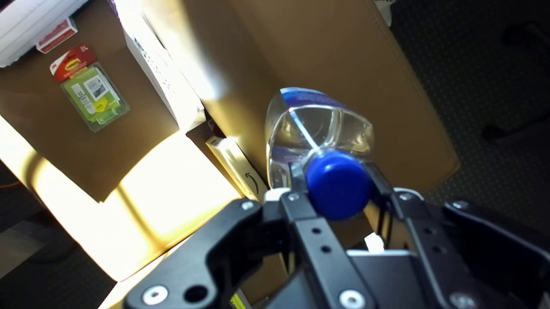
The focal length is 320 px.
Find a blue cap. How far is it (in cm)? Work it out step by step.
Position in the image: (338, 187)
Edges: (320, 155), (355, 214)
Size in the image = sqrt((355 - 320)^2 + (214 - 155)^2) = 69 px
Physical size ≈ 3.3 cm
Distance from the camera = focal length * physical size / size in the image = 320 * 3.3 / 69 = 15.3 cm
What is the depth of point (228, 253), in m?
0.101
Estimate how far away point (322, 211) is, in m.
0.148
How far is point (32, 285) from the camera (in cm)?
112.8
